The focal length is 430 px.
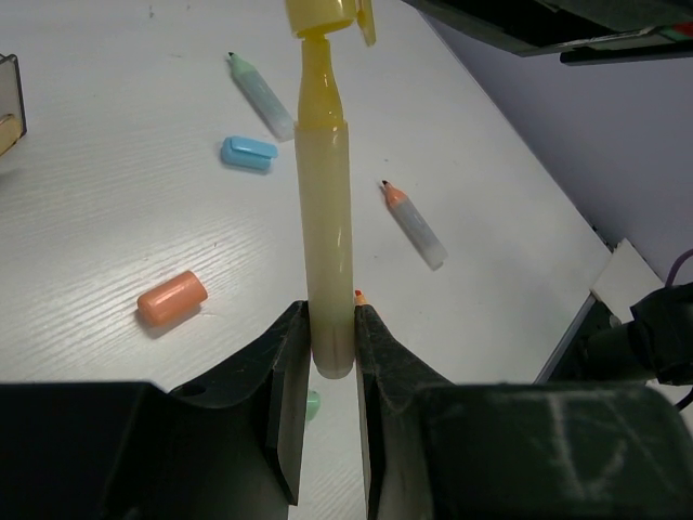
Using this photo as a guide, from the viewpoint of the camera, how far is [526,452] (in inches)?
1.23

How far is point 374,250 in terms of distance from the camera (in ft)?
1.316

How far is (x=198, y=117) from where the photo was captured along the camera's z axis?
1.207ft

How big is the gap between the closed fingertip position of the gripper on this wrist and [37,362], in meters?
0.195

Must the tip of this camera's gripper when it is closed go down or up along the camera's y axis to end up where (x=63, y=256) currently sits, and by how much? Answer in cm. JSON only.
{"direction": "up", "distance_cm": 2.3}

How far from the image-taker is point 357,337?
0.108 metres

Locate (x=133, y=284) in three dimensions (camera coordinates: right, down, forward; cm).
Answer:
(-14.4, 1.2, 28.0)

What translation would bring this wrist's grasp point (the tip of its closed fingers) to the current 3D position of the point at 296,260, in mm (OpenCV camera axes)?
(-38, -21, 203)

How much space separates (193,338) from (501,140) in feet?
1.752

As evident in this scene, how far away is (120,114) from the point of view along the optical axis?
33.1 centimetres

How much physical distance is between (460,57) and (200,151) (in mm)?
555

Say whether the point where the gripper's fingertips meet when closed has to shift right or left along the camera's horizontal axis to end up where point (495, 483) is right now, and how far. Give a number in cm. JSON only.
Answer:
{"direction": "right", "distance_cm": 1.6}

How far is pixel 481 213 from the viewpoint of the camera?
1.691 ft

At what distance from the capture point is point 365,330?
0.113 m

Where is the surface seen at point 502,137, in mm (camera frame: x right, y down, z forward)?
(231, -194, 634)

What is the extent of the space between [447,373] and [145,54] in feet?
1.277

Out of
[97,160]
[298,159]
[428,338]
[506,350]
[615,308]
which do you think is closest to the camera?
[298,159]

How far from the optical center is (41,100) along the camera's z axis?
1.000 ft

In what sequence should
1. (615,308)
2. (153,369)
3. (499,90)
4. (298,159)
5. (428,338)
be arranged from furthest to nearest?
1. (499,90)
2. (615,308)
3. (428,338)
4. (153,369)
5. (298,159)

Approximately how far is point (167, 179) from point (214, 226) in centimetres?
5.2

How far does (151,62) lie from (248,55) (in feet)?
0.340

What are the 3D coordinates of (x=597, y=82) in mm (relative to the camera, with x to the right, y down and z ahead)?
(365, -270, 618)

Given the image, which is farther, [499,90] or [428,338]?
[499,90]

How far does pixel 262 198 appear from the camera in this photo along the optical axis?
36.3 centimetres

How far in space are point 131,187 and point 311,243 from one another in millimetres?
248

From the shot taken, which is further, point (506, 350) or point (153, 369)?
point (506, 350)
